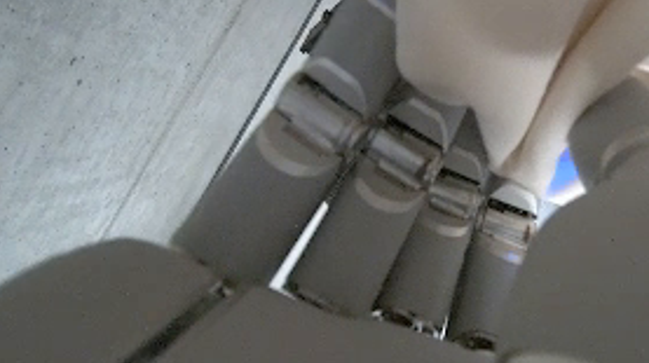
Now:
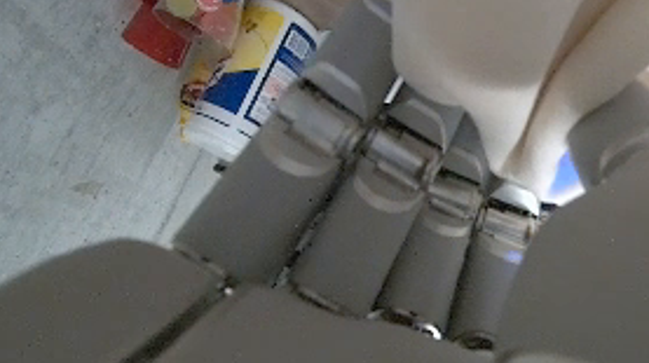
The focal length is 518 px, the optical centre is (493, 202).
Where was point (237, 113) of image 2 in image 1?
out of view
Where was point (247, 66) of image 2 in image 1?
out of view
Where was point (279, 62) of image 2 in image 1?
out of view
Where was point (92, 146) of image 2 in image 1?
out of view
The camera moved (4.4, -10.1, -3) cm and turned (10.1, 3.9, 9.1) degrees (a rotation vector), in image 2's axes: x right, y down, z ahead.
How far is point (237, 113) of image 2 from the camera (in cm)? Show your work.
Same point in image 1: out of view, so can't triangulate
Depth ~ 69.4 cm
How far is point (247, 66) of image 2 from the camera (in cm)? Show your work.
Same point in image 1: out of view, so can't triangulate
Depth ~ 70.5 cm
